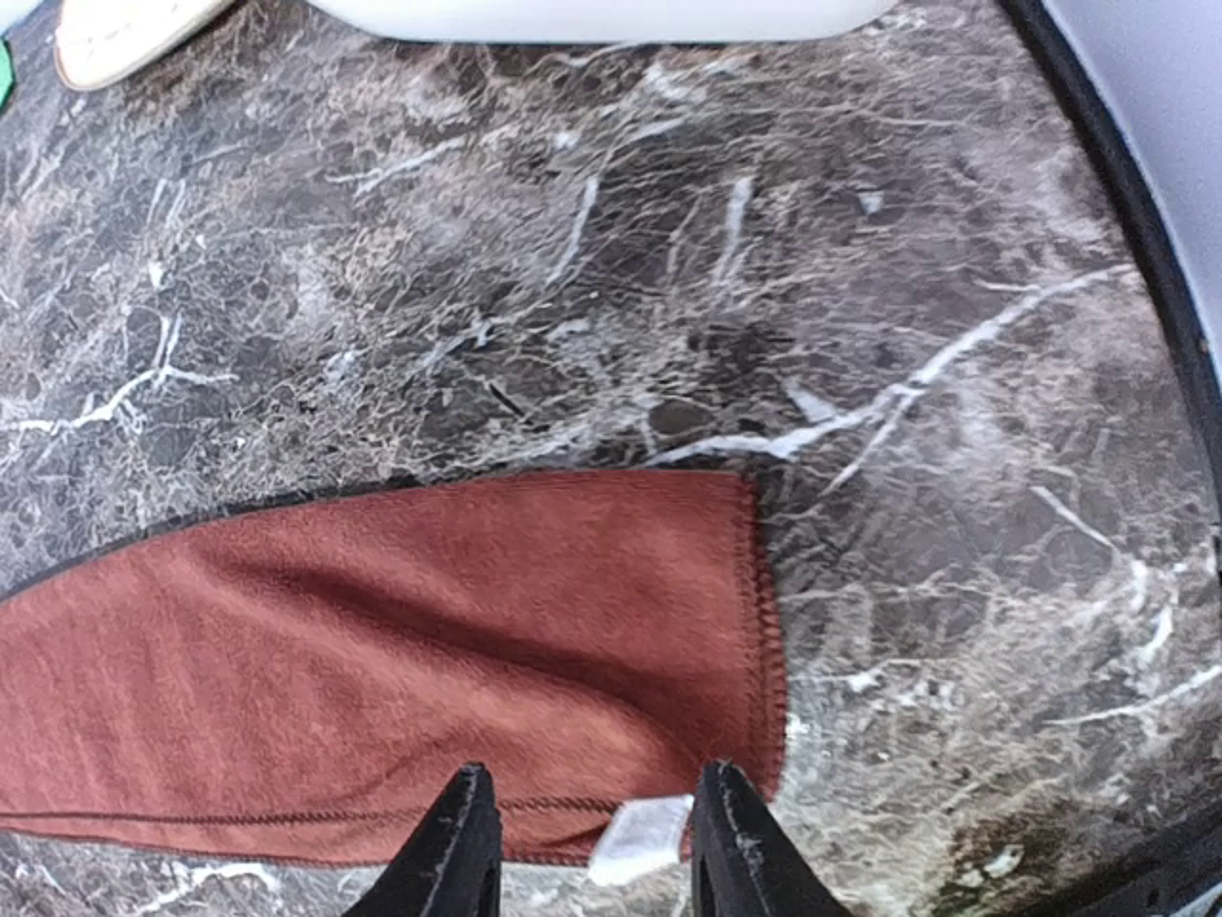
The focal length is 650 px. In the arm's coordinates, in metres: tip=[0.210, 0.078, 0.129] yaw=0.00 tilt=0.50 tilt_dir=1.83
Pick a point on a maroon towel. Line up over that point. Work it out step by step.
Maroon towel: pixel (270, 682)
Spot straight below the gripper: (646, 632)
Error right in the image ~ -0.151 m
Error up in the image ~ -0.032 m
Image right, in the arm's axes = (cos(yaw), sin(yaw)) = (cos(0.00), sin(0.00)) = (1.000, 0.000)
Image up, in the arm's axes = (-sin(yaw), cos(yaw)) = (0.000, 1.000)
Move = error right * image right + error up * image up = -0.151 * (1.000, 0.000) + (-0.032) * (0.000, 1.000) = (-0.151, -0.032) m
Goal = tip + move = (0.210, 0.078) + (-0.151, -0.032) = (0.059, 0.046) m
Length of the move = sqrt((-0.151)**2 + (-0.032)**2) = 0.154 m
Lined up to begin with (within 0.02 m)? 0.154 >= 0.02, so no
